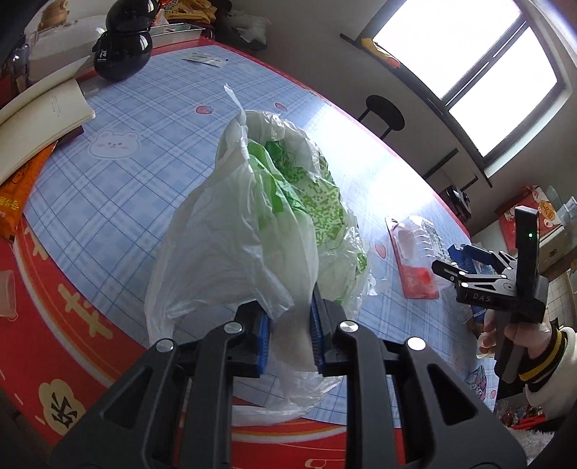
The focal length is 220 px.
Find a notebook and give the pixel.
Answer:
(39, 119)

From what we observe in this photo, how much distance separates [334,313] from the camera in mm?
87

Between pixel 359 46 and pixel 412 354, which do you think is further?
pixel 359 46

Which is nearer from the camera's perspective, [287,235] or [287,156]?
[287,235]

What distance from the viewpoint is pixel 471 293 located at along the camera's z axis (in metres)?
0.167

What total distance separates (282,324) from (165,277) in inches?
2.41

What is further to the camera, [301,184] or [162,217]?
[162,217]

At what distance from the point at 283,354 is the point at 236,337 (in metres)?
0.040

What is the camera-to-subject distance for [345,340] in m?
0.070

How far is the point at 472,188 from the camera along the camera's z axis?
1309 mm

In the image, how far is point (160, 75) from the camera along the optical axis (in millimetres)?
284

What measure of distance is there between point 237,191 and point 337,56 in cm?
130.3

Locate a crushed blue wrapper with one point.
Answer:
(479, 378)

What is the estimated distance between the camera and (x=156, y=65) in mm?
294

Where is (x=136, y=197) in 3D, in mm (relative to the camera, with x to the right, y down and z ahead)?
(-144, -32, 173)

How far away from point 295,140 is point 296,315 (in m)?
0.102

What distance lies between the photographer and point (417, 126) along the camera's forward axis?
3.732 feet

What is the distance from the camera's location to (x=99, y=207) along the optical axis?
0.147 m

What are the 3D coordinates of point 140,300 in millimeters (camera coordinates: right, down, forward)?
(-114, 53, 137)
